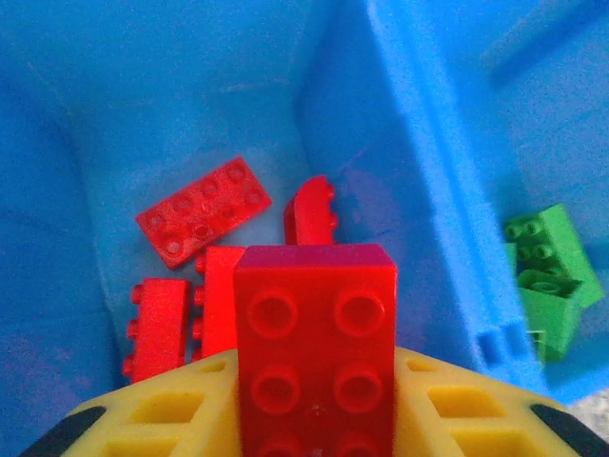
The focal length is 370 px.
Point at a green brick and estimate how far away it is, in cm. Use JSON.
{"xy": [550, 295], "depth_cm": 20.1}
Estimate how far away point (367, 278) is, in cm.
7.1
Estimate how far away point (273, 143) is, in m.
0.23
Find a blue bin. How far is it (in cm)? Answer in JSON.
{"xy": [451, 116], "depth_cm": 12.9}
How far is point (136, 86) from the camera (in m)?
0.19
